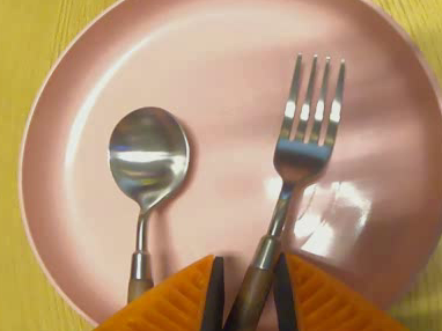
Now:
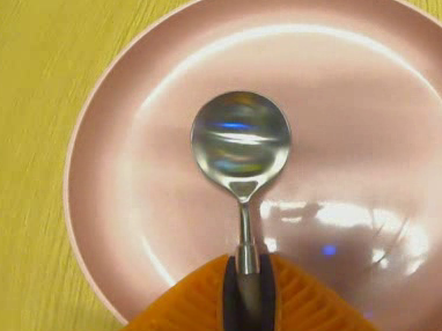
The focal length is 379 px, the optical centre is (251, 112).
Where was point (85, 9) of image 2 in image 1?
[12, 65]
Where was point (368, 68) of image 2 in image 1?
[256, 42]
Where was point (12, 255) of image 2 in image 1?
[22, 297]
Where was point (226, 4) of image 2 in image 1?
[110, 25]
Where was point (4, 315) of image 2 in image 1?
out of view
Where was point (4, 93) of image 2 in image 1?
out of view
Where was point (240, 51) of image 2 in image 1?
[137, 63]
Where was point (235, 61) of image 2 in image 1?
[136, 74]
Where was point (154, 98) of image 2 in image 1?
[80, 128]
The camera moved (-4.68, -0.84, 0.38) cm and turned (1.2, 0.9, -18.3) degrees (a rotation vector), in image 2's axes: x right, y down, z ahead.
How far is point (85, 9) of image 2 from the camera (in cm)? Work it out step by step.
Same point in image 1: (12, 65)
Lens distortion: too large to triangulate
Depth ≈ 23.7 cm
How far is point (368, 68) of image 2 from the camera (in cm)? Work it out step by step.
Same point in image 1: (256, 42)
Lens distortion: too large to triangulate
Depth ≈ 18.1 cm
